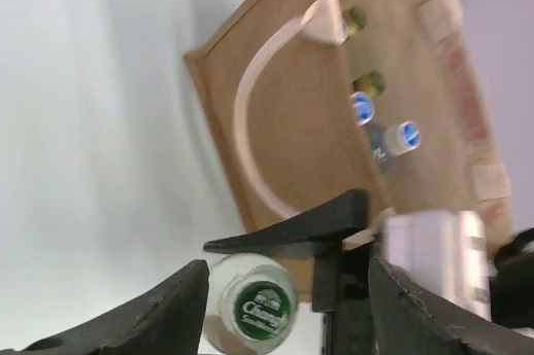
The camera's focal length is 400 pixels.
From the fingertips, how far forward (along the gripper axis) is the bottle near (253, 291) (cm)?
3.0
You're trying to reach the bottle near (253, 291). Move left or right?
left
